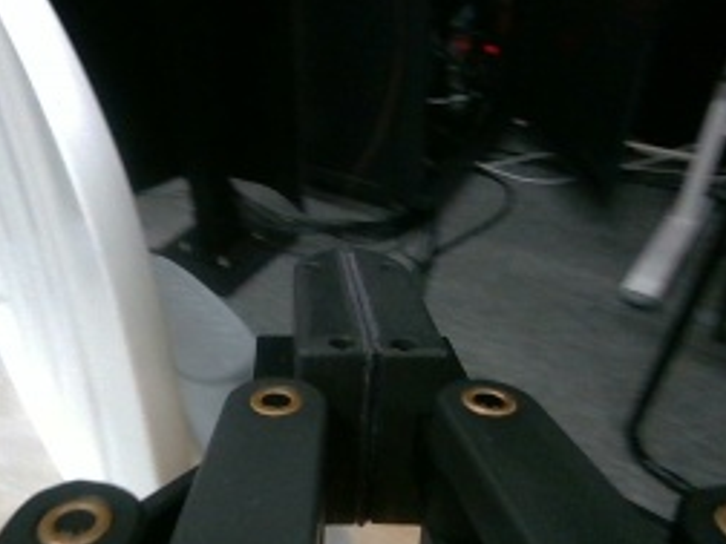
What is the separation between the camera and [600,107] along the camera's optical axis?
155.3 centimetres

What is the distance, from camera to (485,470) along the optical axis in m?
0.064

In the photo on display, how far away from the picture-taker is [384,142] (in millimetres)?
1519

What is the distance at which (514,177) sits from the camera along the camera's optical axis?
1.910 m

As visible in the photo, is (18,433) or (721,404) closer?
(18,433)

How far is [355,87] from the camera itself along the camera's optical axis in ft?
4.708

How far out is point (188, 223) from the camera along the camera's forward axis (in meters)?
1.595

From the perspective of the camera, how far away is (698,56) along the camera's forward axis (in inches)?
62.12

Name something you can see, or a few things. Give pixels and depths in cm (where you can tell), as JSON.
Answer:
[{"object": "white pole", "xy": [698, 191], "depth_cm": 159.8}, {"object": "lid", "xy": [18, 220]}]

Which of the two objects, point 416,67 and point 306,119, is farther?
point 306,119

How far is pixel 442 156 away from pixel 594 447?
91.9 cm

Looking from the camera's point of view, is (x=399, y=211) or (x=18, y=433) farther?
(x=399, y=211)

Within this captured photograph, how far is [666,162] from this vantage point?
184.2 centimetres

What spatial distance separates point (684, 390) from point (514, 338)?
0.318 metres

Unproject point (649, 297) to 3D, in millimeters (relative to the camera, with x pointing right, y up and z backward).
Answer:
(607, -56, -1429)

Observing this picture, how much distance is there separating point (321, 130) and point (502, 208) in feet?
1.844

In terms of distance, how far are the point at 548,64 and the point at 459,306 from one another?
0.720m

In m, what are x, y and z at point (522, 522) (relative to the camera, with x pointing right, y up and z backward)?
(0.014, -0.022, -0.057)
